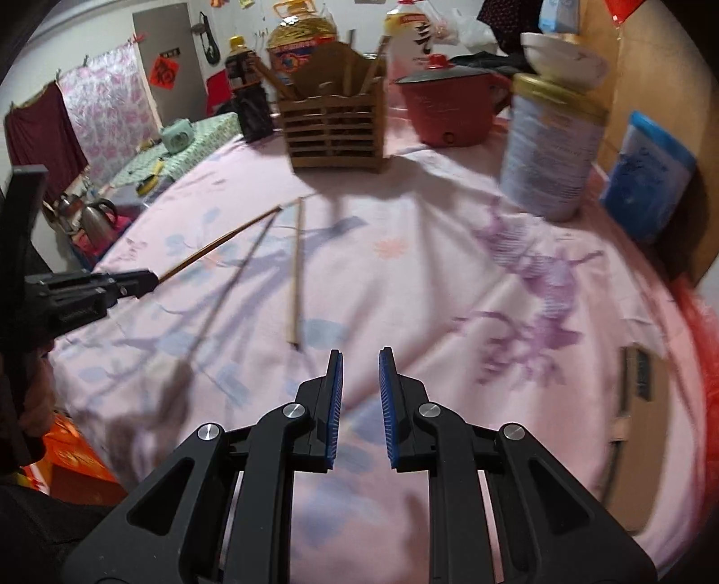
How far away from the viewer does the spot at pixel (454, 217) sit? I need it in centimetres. around 30.2 centimeters
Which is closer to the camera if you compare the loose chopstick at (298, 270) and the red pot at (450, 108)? the loose chopstick
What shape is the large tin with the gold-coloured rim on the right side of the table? Cylindrical
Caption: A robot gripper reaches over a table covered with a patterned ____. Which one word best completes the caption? Tablecloth
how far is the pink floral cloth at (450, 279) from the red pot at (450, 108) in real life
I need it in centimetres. around 29.2 centimeters
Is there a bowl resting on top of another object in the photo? Yes, there is
